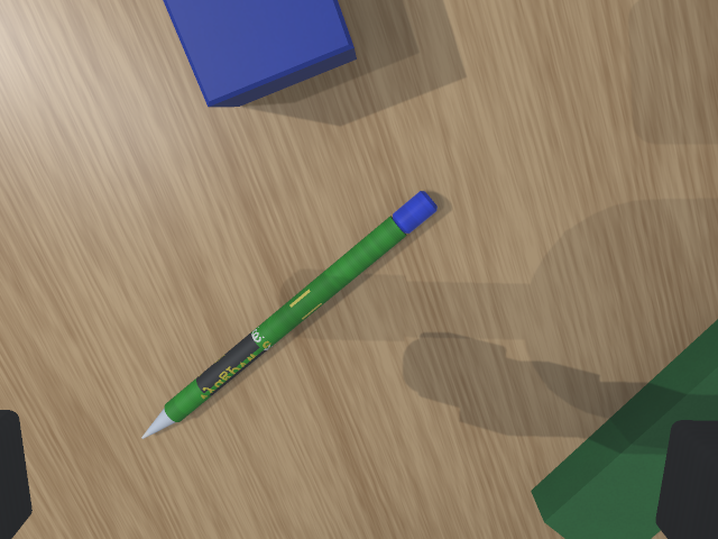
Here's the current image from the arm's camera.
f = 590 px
1. distance from the pen at [296, 309] to the point at [107, 229], in millimeters?
65 mm
2. How far off is the block at [637, 434] from whoever took this picture, in millimeters?
185 mm
3. Given the pen at [296, 309] and the cube at [258, 44], return the one farther from the camera.
the pen
4. Estimate how far from the lens the point at [10, 302] is. Measure in millimeters.
192 mm
